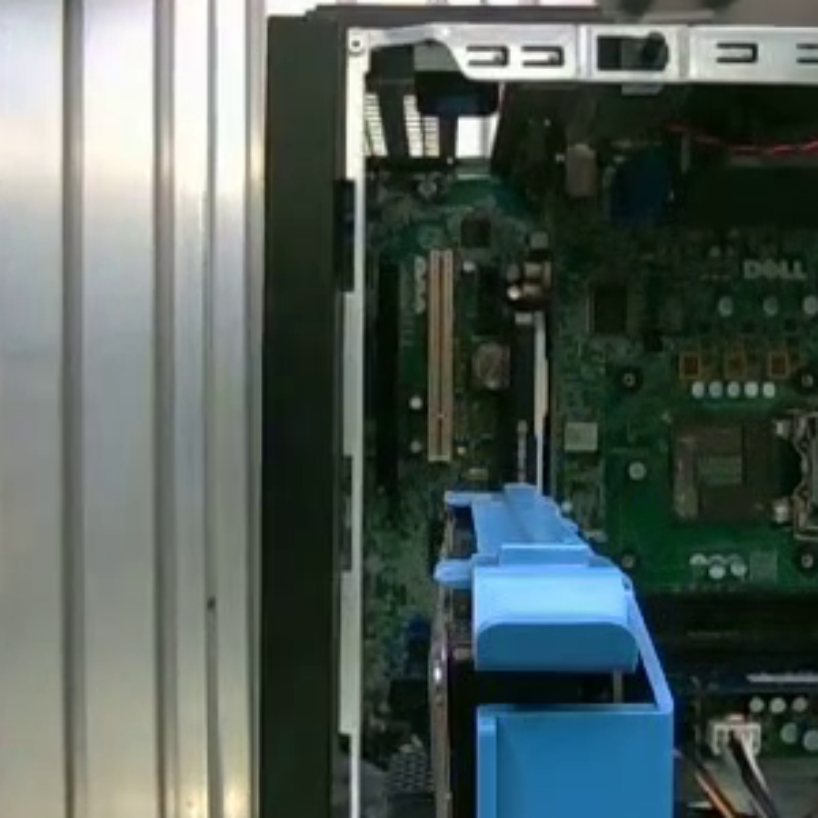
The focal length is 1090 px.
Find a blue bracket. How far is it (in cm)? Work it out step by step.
Pixel: (573, 778)
Opposite edges: (479, 733), (671, 712)
Size in the image = sqrt((671 - 479)**2 + (733 - 712)**2) = 193 px
Real size ~ 2.1 cm
Distance from the camera = focal length * real size / size in the image = 1090 * 2.1 / 193 = 11.9 cm
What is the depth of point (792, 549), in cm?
44.8
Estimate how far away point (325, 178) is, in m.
0.293
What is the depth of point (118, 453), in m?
0.464
